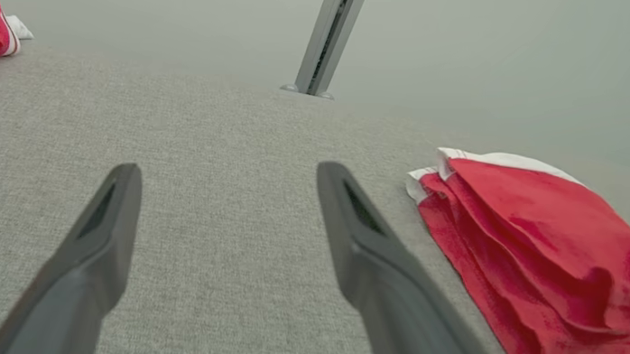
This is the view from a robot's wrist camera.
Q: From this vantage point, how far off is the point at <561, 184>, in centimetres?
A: 34.8 centimetres
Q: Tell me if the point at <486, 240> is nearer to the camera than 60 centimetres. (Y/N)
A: Y
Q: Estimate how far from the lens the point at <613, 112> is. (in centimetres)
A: 101.0 centimetres
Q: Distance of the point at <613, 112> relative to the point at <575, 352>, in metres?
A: 0.916 metres
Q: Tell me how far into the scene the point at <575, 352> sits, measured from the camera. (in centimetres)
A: 26.2 centimetres
